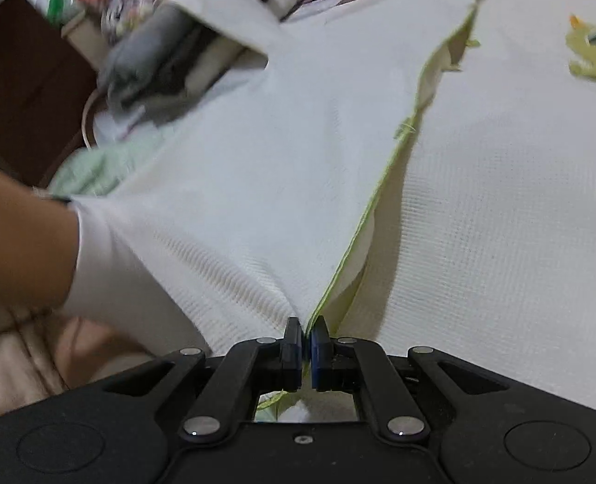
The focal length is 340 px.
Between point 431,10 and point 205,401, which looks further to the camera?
point 431,10

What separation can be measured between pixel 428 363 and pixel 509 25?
383 millimetres

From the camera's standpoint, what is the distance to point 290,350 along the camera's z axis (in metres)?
0.10

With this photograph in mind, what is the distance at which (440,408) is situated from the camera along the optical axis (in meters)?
0.07

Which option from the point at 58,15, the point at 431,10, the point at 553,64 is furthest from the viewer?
the point at 58,15

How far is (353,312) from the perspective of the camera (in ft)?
0.59

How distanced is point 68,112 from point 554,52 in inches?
39.88

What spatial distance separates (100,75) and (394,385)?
32.34 inches

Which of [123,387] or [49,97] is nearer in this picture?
[123,387]

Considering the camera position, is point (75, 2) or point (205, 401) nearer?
point (205, 401)

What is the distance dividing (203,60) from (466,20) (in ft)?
1.54

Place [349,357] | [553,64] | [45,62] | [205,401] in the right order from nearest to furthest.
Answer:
[205,401] < [349,357] < [553,64] < [45,62]

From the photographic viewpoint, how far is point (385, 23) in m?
0.39

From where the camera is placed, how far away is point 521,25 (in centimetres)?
26.1

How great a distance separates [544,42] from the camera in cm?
23.3

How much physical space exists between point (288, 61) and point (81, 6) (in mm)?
973

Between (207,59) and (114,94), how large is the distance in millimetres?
254

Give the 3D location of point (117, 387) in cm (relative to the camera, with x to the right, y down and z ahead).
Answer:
(-4.3, 3.5, 6.9)

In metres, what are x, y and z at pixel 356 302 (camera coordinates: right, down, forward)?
(0.031, 0.033, 0.182)

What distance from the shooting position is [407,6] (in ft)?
1.29

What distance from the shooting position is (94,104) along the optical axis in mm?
755

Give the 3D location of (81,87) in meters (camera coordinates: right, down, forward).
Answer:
(-0.590, -0.422, 0.743)

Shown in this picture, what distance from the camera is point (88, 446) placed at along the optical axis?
0.04m
